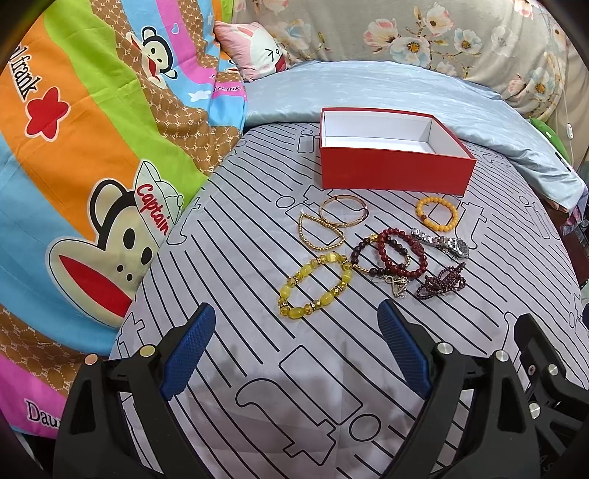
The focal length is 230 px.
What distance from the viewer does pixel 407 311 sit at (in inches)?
7.39

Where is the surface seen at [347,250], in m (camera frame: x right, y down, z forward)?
(0.058, 0.012, 0.243)

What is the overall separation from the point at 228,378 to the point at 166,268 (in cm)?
15.8

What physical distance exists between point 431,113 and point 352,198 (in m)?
0.384

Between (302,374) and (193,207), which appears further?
(193,207)

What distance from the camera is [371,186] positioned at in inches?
11.63

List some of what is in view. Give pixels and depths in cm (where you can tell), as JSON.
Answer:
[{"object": "bright cartoon-monkey blanket", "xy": [74, 147]}, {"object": "red box", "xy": [394, 173], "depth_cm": 27.2}]

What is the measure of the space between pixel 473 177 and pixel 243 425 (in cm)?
47.3

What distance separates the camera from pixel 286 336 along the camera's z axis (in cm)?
19.0

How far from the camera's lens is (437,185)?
0.272 metres

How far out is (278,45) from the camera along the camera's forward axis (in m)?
0.848

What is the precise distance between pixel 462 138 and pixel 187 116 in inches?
24.76

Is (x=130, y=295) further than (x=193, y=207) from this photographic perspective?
No

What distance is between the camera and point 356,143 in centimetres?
39.1

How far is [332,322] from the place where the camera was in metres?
0.194

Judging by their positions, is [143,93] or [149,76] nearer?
[143,93]

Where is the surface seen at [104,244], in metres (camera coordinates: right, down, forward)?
(-0.220, 0.006, 0.194)

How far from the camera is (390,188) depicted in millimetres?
292
